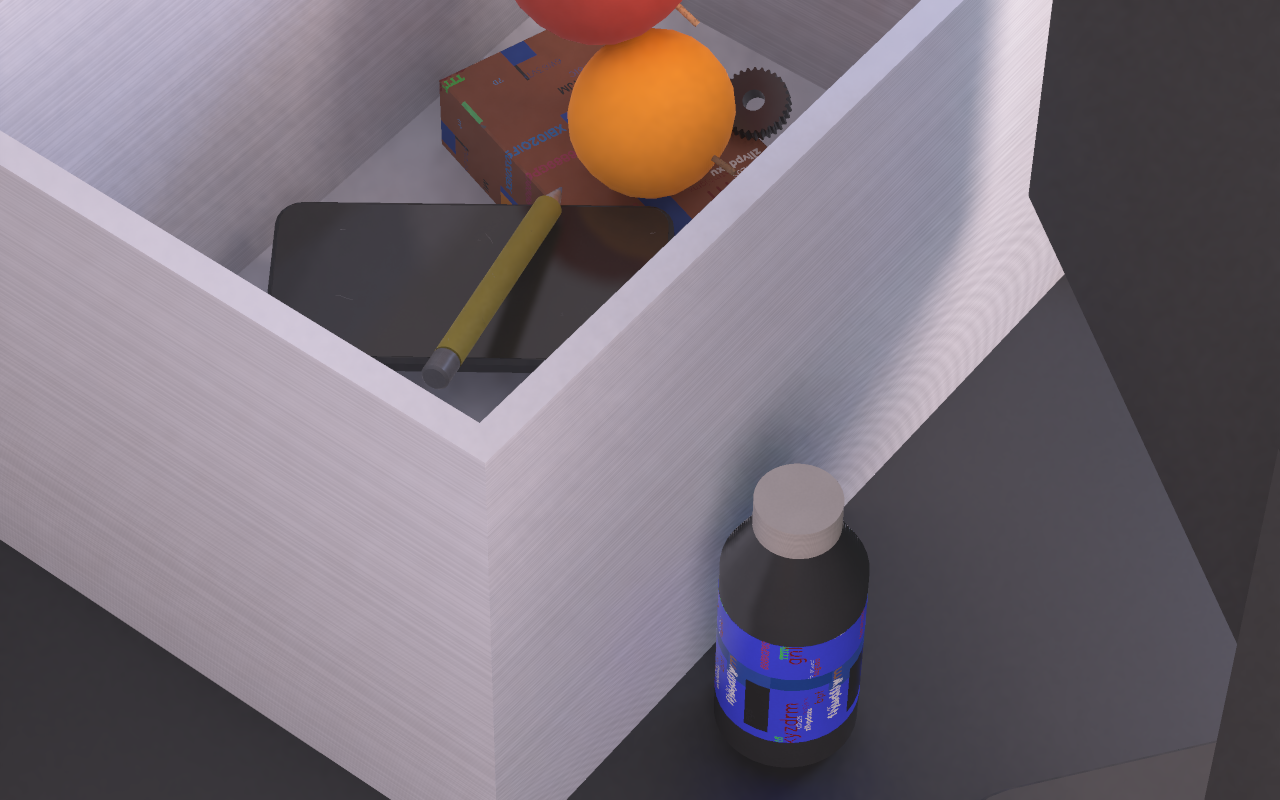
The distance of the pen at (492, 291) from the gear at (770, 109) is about fifteen centimetres.
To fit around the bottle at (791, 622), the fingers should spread five centimetres.
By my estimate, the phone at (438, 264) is one hundred forty-six centimetres from the camera.
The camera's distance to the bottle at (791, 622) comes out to one hundred thirty centimetres.
